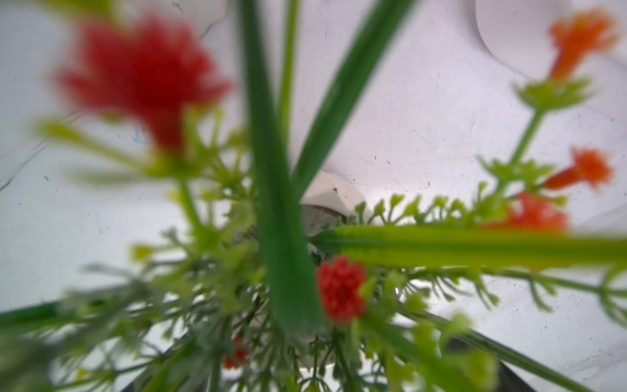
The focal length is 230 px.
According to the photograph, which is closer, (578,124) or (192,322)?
(192,322)

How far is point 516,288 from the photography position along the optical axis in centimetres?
19.6

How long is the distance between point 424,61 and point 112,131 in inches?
8.34

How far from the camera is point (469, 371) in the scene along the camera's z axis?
0.064 meters

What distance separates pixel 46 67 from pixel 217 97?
10.2 cm

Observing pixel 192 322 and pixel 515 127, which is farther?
pixel 515 127

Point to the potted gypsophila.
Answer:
[284,261]

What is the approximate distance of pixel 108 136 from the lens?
158mm

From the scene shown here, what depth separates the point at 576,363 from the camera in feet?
0.708

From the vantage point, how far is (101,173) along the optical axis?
6.37 inches

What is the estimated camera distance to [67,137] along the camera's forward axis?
0.156 metres

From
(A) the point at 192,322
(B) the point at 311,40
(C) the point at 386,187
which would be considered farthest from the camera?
(C) the point at 386,187

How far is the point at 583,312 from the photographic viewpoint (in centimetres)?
20.4

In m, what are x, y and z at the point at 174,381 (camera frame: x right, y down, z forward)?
(-0.042, 0.052, 0.070)

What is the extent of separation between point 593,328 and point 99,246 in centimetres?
42.6

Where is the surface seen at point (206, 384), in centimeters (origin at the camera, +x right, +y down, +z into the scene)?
(-3.5, 5.7, 7.6)

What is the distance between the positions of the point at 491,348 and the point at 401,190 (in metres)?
0.153

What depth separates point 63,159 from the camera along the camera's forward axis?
159 mm
